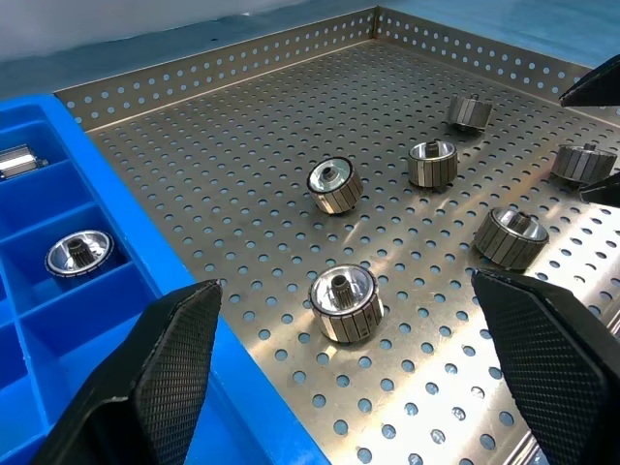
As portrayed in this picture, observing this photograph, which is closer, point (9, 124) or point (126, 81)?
point (9, 124)

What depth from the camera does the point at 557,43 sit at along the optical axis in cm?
46.2

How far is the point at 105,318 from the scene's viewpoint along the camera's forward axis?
20.8 centimetres

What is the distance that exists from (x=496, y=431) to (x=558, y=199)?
0.20 metres

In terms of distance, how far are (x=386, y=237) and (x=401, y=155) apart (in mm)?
107

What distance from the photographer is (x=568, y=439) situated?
0.07 m

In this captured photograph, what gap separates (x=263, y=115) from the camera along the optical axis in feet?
1.31

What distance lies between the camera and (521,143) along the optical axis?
0.36 m

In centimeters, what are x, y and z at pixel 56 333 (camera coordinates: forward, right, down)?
(19.3, -13.0, 5.0)

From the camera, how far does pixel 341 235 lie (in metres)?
0.28

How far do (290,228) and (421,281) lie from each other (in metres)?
0.10

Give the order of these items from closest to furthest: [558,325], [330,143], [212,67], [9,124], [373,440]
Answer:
[558,325], [373,440], [9,124], [330,143], [212,67]

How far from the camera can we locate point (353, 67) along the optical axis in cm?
48.2

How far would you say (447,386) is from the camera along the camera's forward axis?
0.20m

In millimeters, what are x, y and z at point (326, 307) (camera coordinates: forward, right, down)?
(208, 8, 39)

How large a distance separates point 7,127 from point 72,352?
0.19 metres

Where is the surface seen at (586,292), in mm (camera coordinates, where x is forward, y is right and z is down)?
(240, 174, 36)

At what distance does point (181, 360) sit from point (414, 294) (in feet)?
0.63

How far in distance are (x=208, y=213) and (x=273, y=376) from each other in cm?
14.4

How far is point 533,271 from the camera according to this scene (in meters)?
0.25

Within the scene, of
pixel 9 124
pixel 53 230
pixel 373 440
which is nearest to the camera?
pixel 373 440

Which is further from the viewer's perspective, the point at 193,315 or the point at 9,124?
the point at 9,124

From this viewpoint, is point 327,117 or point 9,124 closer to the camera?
point 9,124
